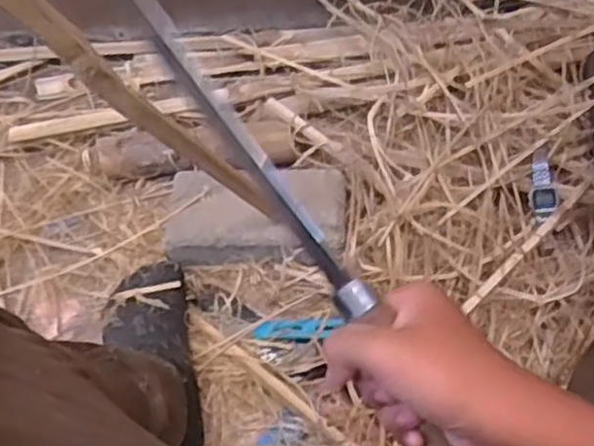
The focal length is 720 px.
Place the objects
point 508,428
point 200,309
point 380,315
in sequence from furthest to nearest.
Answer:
point 200,309
point 380,315
point 508,428

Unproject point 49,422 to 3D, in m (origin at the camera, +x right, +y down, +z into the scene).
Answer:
(-0.122, 0.099, 0.375)

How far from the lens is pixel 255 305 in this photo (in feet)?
2.755

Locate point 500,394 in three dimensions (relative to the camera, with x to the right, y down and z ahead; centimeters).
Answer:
(10.3, 8.7, 36.0)

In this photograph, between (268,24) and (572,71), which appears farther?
(268,24)

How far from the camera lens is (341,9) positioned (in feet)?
3.090

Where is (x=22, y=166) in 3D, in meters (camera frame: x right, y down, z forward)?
(-0.349, -0.073, 0.961)

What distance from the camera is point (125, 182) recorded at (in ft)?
3.075

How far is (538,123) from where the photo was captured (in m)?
0.875

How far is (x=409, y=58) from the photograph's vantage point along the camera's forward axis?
0.875 m

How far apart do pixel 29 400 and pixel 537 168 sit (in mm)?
611

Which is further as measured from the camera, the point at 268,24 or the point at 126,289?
the point at 268,24

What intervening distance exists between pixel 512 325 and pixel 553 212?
134 mm

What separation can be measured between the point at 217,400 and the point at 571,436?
0.515m

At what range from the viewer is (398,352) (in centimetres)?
36.9

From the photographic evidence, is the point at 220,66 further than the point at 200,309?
Yes

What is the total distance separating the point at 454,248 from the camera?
2.594ft

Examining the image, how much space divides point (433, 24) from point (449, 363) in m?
0.655

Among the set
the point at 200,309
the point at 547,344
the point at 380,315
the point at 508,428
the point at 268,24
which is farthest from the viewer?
the point at 268,24

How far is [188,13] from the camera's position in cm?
102.4

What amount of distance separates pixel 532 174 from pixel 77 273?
21.67 inches

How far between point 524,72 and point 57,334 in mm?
651

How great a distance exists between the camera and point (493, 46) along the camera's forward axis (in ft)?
2.764
